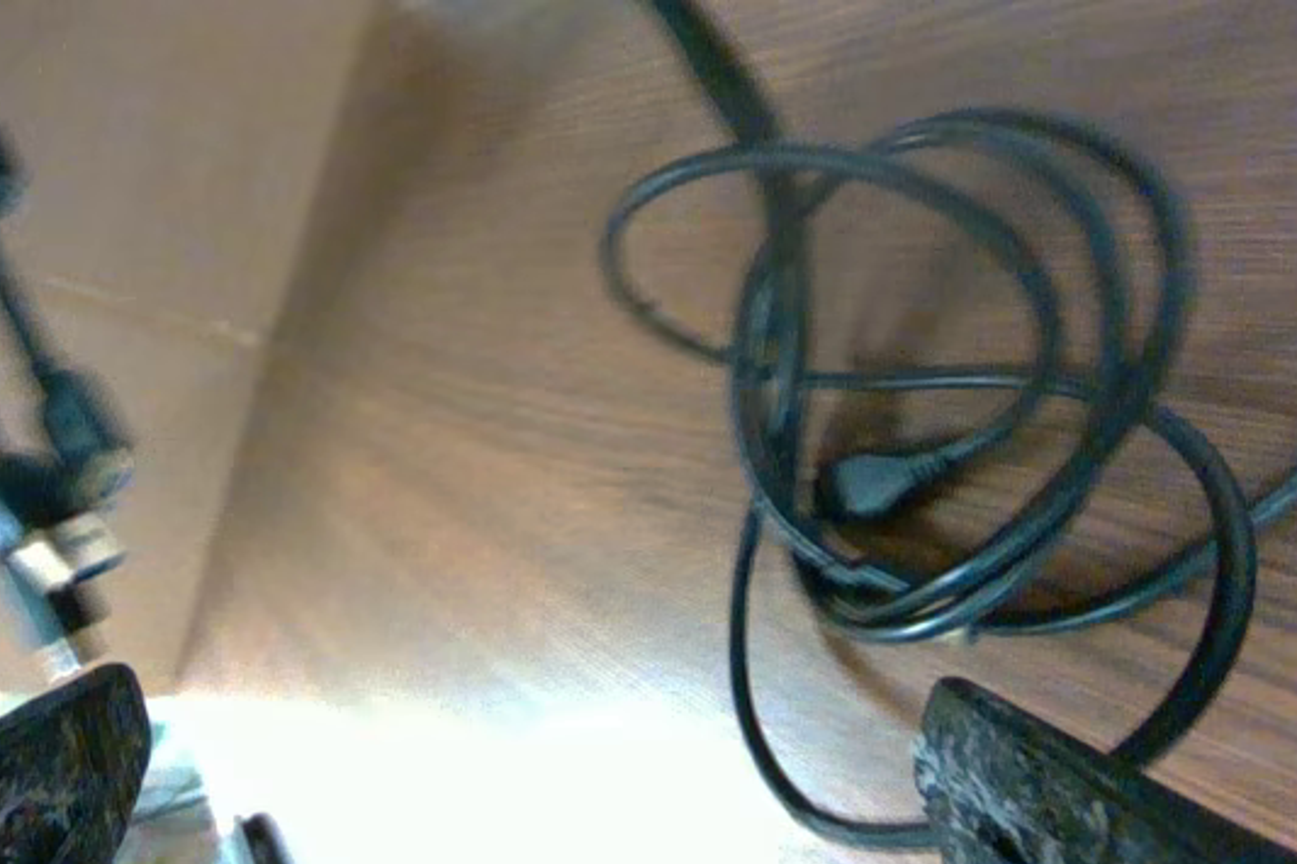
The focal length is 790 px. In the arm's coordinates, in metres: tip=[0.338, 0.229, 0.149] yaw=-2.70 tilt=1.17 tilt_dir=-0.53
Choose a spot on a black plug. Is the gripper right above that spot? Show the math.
Black plug: pixel (872, 483)
Going straight down, the gripper lands at: (1086, 762)
Offset right in the picture ≈ -0.035 m
Offset up in the picture ≈ 0.078 m
Picture right, in the arm's axes = (cos(yaw), sin(yaw)) = (cos(-2.70), sin(-2.70)) = (-0.904, -0.427)
Picture up, in the arm's axes = (-sin(yaw), cos(yaw)) = (0.427, -0.904)
Move = offset right × picture right + offset up × picture up = -0.035 × (-0.904, -0.427) + 0.078 × (0.427, -0.904) = (0.065, -0.056) m
Target = tip + move = (0.338, 0.229) + (0.065, -0.056) = (0.403, 0.173) m
Length of the move = √(0.065² + (-0.056)²) = 0.086 m
Lined up (within 0.02 m)? 0.086 ≥ 0.02, so no
